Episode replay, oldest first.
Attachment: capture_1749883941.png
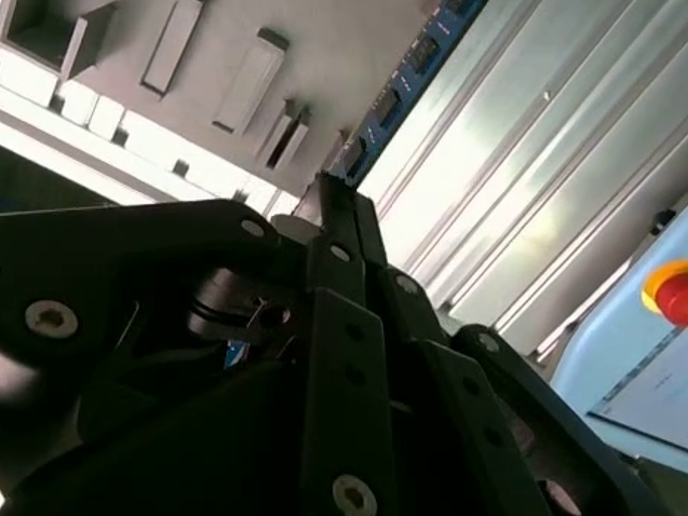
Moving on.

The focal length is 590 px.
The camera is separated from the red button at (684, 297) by 33.2 centimeters.
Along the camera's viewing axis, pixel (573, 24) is 31.5 centimeters out.
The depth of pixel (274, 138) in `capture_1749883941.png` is 31.0 centimeters.
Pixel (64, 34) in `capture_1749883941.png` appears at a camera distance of 29.7 centimeters.
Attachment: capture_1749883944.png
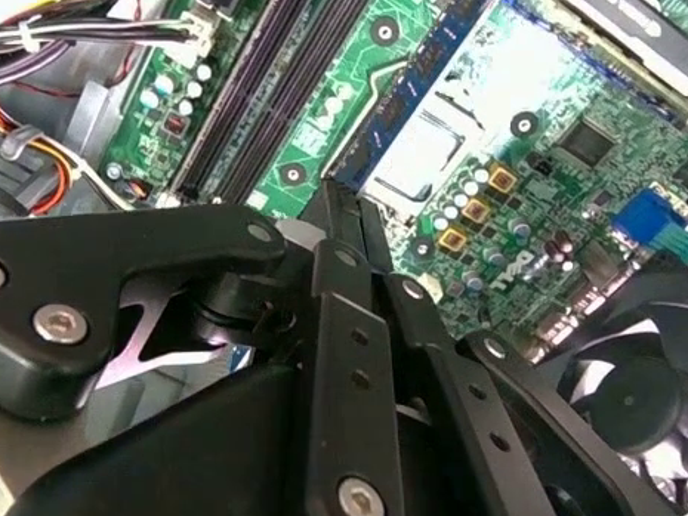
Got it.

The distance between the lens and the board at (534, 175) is 28.1 centimeters.
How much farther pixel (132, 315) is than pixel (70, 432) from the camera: 2.6 centimeters.
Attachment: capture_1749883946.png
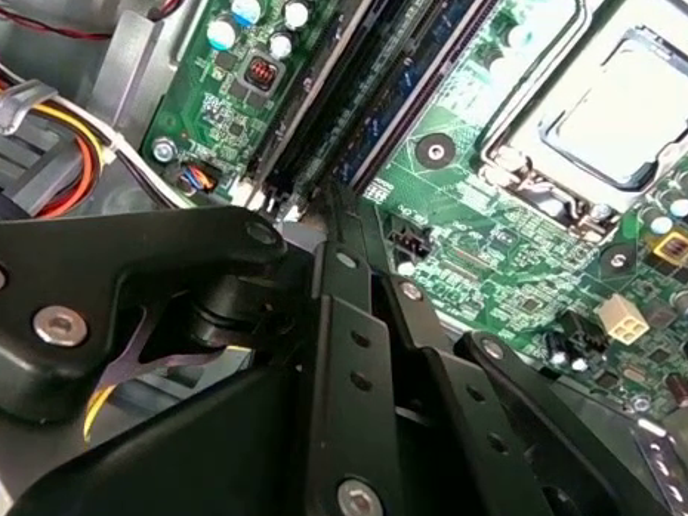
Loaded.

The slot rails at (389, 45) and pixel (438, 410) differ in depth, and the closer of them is pixel (438, 410).
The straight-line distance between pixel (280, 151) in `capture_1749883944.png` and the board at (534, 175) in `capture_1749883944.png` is 11.9 centimeters.
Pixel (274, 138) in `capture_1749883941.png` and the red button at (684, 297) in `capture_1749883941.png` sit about 23.8 centimeters from each other.
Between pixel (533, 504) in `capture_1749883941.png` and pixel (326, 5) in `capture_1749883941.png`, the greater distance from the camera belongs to pixel (326, 5) in `capture_1749883941.png`.
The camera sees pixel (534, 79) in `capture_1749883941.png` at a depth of 32.9 centimeters.
